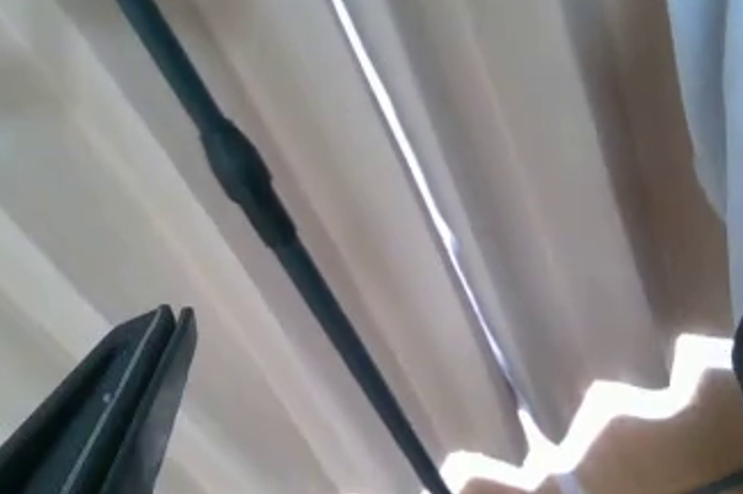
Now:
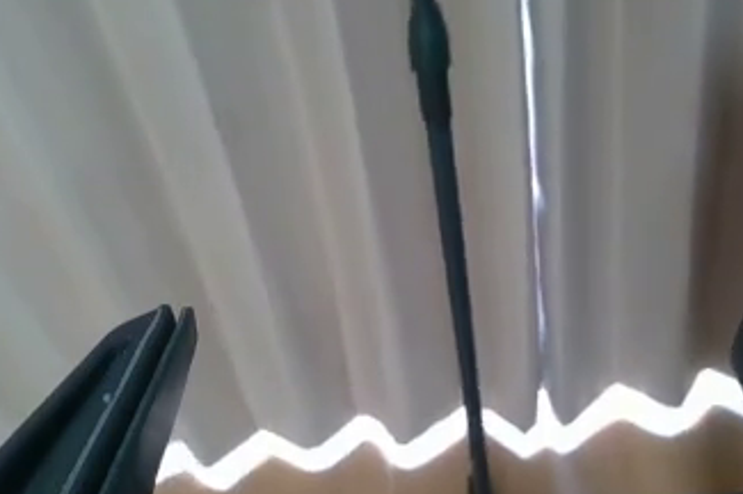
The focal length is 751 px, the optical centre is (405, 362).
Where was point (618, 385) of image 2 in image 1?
[598, 383]
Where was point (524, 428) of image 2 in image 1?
[518, 461]
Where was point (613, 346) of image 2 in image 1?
[580, 346]
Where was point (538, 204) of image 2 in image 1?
[451, 244]
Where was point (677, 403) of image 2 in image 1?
[665, 382]
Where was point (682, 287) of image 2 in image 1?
[628, 275]
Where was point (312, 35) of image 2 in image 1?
[143, 154]
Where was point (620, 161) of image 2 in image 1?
[519, 174]
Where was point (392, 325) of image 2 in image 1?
[340, 408]
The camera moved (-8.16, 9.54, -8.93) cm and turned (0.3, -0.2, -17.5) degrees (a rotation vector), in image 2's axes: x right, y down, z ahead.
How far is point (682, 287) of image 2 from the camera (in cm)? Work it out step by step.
In image 1: (628, 275)
Lens distortion: small
Without the rotation = (628, 275) rotated by (-0.3, 0.2, 17.5) degrees = (646, 350)
Shift in y = 350 - 287 = 63 px
Pixels from centre = 350 - 362 = -12 px
Depth = (focal length * move down - pixels from centre * move ahead) / shift = (751 * 9.54 - (-12) * (-8.93)) / 63 = (7164.54 - 107.16) / 63 = 7057.38 / 63 = 112.0 cm
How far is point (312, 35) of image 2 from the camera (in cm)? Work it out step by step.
In image 1: (143, 154)
Lens distortion: small
Without the rotation = (143, 154) rotated by (-0.3, 0.2, 17.5) degrees = (220, 90)
Shift in x = 220 - 312 = -92 px
Pixels from centre = 220 - 405 = -185 px
Depth = (focal length * move right - pixels from centre * move ahead) / shift = (751 * (-8.16) - (-185) * (-8.93)) / (-92) = (-6128.16 - 1652.05) / (-92) = -7780.21 / (-92) = 84.6 cm
